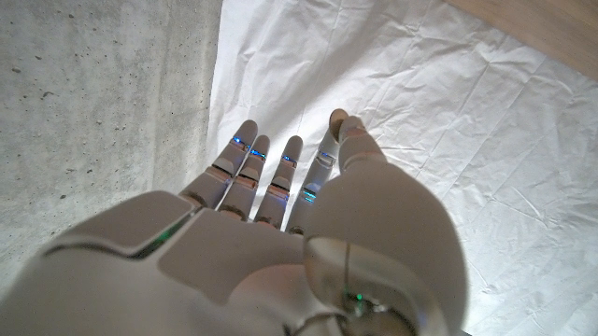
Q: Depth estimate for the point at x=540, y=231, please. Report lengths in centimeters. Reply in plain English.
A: In camera coordinates, the point at x=540, y=231 has a depth of 65.1 centimeters.
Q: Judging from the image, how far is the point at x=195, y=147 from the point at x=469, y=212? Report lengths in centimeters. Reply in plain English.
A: The straight-line distance between the point at x=195, y=147 and the point at x=469, y=212 is 98.1 centimeters.
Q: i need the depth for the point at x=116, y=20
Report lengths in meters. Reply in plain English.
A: From where the picture was taken, the point at x=116, y=20 is about 0.347 meters away.
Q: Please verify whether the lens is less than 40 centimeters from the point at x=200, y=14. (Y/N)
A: N.
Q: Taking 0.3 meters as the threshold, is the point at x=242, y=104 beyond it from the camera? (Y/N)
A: Y.
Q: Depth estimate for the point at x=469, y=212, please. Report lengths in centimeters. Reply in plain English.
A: The point at x=469, y=212 appears at a camera distance of 67.4 centimeters.
